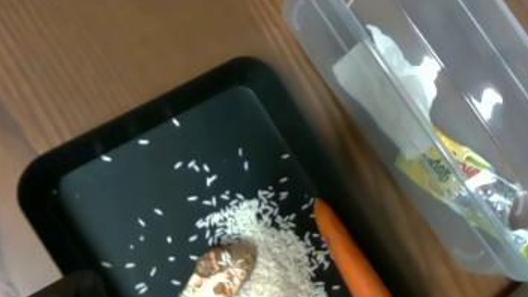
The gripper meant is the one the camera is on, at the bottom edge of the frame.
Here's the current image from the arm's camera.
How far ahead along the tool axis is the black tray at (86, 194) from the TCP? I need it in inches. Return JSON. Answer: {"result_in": 8.3}
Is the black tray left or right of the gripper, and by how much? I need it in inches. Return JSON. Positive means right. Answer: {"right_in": -6.9}
